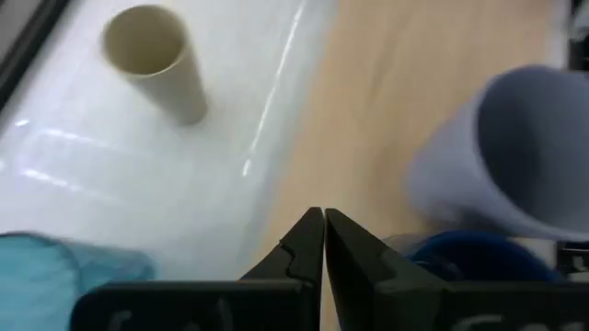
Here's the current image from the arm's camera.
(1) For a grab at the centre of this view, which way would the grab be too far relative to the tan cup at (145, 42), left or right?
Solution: right
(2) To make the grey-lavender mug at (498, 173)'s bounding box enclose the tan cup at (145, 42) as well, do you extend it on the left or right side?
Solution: left
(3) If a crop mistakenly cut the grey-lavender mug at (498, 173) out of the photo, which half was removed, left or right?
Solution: right
